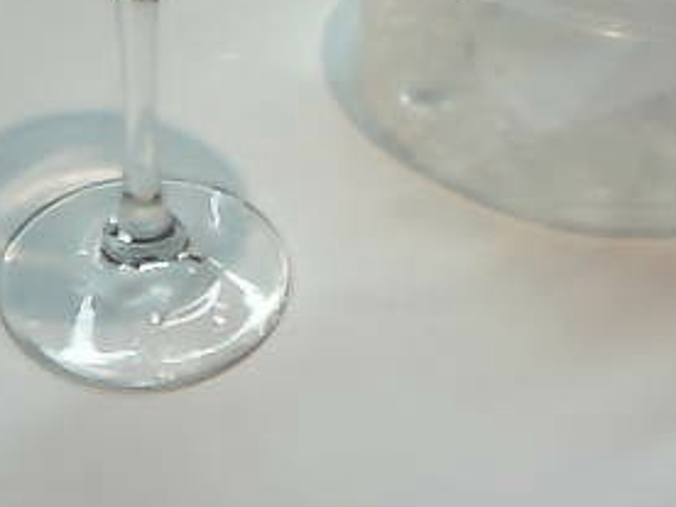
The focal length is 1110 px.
* **camera proximity the spot at column 106, row 493 vs the spot at column 319, row 268:** the spot at column 106, row 493
* **viewer distance to the spot at column 527, row 407:** 0.264 m
* **the tub near column 628, row 79 vs the spot at column 385, row 62 farther:** the spot at column 385, row 62
* **the spot at column 449, row 412 or the spot at column 407, row 243 farther away:** the spot at column 407, row 243
* **the spot at column 373, row 37 camera distance:** 0.323 m
